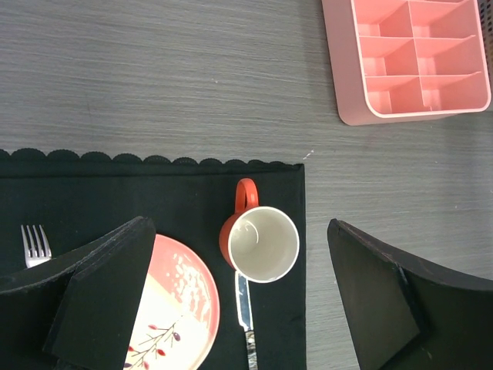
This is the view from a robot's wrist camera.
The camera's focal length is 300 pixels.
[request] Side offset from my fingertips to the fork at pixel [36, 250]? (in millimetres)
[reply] From here, 245 millimetres left.
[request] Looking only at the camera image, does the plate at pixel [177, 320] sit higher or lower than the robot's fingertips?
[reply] The plate at pixel [177, 320] is lower in the camera image.
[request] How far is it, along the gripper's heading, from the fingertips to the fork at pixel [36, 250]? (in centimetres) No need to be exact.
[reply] 9 centimetres along the approach axis.
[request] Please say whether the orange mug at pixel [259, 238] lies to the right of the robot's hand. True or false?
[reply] True
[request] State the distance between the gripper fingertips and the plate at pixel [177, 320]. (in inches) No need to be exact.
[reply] Distance is 12 inches.
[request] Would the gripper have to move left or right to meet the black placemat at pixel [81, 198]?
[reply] Hmm, left.
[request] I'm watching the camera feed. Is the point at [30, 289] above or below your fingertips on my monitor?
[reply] In the picture, the point at [30, 289] is below the fingertips.
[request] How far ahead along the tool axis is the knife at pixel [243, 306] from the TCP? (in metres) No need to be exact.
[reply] Still 0.06 metres.
